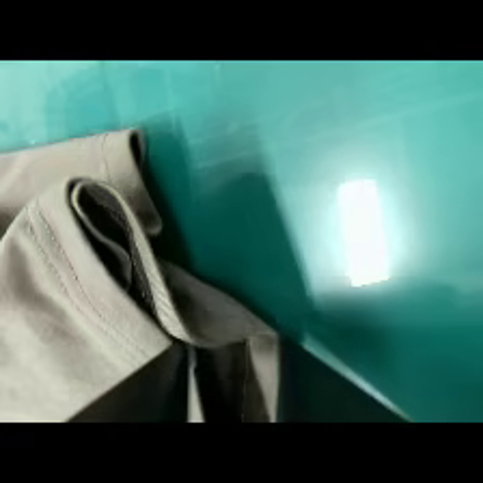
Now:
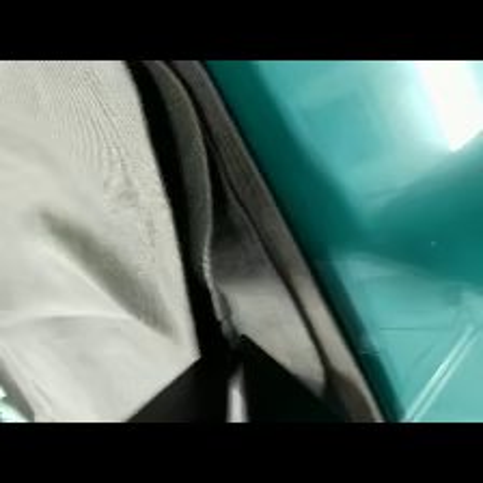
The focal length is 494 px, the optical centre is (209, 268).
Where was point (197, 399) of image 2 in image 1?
on the gripper
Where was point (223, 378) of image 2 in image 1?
on the gripper
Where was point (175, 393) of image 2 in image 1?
on the gripper
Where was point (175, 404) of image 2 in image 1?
on the gripper
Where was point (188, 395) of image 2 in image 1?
on the gripper
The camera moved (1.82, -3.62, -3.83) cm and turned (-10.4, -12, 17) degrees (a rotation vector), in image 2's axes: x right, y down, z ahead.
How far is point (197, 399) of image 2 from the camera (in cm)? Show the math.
Same point in image 1: it moves with the camera, so can't triangulate
Depth ≈ 13.8 cm
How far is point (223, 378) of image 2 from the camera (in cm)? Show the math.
Same point in image 1: it moves with the camera, so can't triangulate
Depth ≈ 15.8 cm
